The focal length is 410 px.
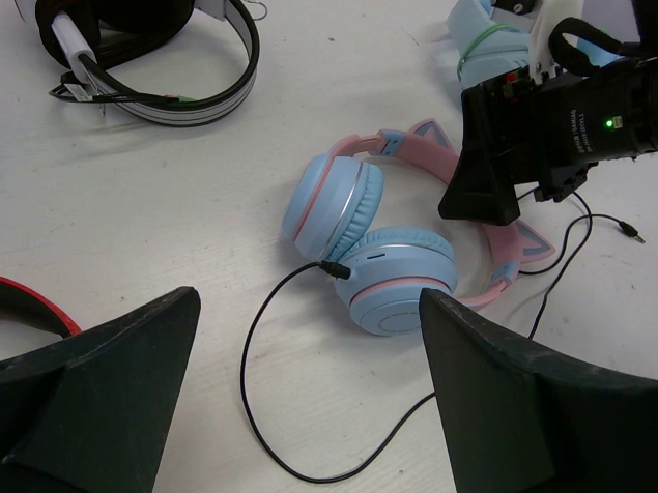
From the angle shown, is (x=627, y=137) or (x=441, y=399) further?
(x=627, y=137)

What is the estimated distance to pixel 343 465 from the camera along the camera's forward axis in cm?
25.8

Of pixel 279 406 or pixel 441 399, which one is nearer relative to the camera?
pixel 441 399

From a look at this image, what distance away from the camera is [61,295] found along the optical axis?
26.3 cm

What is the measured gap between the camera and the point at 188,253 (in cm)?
29.9

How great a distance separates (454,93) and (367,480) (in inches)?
16.04

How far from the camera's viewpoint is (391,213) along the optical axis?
36.5cm

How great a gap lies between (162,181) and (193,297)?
0.207 m

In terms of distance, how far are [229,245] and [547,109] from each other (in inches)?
9.61

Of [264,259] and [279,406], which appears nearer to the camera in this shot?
[279,406]

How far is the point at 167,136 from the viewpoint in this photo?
0.344 metres

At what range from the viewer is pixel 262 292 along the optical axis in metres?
0.300

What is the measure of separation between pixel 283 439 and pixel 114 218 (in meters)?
0.199

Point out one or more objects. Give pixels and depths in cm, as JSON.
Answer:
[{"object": "loose jack", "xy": [630, 235], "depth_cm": 43.0}]

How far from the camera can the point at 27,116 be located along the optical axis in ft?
1.044

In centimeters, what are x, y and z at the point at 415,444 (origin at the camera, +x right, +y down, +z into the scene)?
(5.9, 13.6, 27.6)

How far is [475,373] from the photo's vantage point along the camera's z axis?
0.098 metres

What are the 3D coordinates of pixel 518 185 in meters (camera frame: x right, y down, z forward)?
(0.196, -0.063, 0.423)
